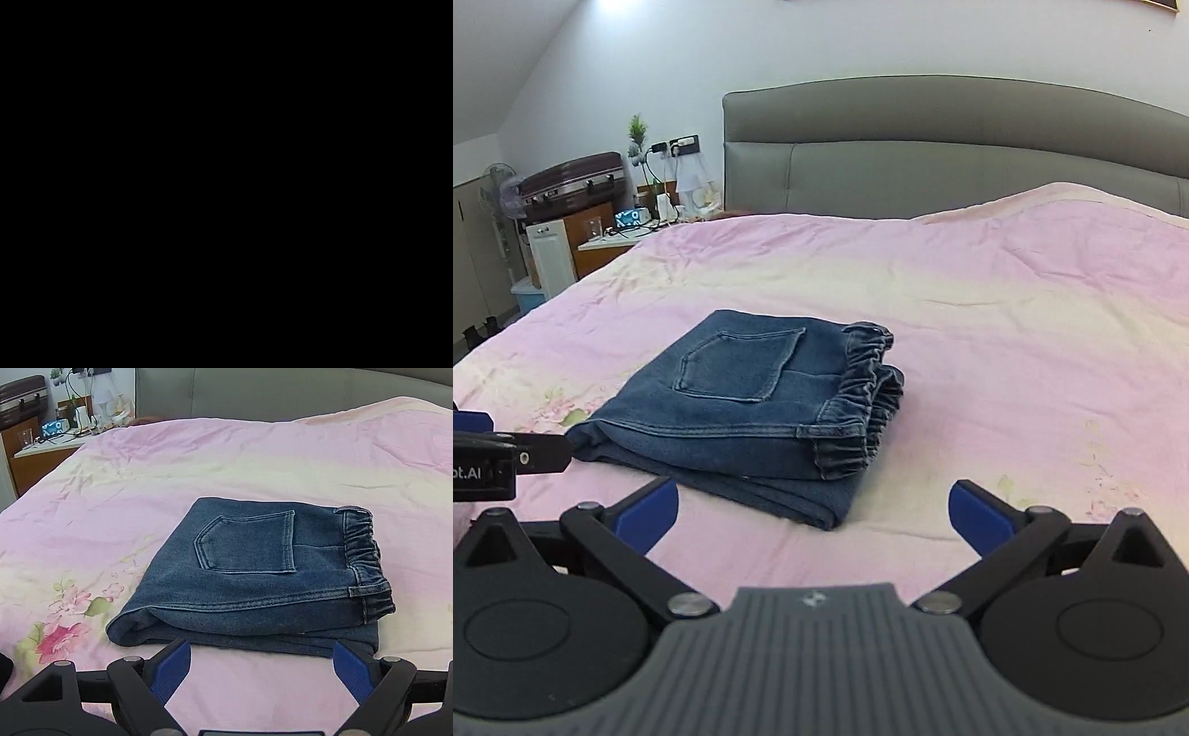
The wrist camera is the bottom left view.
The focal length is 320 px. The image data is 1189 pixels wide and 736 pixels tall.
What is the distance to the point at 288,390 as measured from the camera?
1.24m

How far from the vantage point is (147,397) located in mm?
1498

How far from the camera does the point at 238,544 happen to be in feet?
1.45

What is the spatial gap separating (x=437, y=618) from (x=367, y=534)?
15.6 centimetres

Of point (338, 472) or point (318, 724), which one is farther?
point (338, 472)

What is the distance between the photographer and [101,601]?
43.7 centimetres

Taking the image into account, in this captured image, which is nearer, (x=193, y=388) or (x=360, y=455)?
(x=360, y=455)

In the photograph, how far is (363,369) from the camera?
1.11 m

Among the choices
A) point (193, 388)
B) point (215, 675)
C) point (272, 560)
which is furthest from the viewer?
point (193, 388)

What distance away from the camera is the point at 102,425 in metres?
1.67

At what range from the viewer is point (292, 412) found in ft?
4.13

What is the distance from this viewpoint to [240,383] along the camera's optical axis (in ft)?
4.27

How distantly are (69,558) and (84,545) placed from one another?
4.4cm

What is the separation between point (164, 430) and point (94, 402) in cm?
106.7

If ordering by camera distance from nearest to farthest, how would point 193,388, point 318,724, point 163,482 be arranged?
point 318,724 < point 163,482 < point 193,388

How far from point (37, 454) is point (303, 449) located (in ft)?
4.96

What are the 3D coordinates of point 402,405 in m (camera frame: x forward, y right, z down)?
(1.011, 0.655, -0.581)

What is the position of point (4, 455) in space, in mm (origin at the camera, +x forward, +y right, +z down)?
(1646, -1455, -623)

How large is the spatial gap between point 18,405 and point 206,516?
1962mm

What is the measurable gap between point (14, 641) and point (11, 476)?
188.9 centimetres

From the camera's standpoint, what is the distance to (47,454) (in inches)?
61.02

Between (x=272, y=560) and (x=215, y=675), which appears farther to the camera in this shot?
(x=272, y=560)

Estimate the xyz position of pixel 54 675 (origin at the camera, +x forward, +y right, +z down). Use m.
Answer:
(0.085, -0.055, 0.037)
